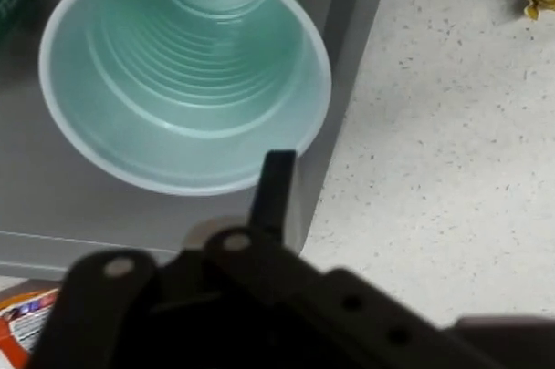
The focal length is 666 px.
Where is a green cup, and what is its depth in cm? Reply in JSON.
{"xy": [184, 70], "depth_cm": 28.3}
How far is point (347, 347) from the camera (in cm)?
8.3
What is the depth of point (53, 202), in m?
0.388
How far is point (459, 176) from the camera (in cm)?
41.1
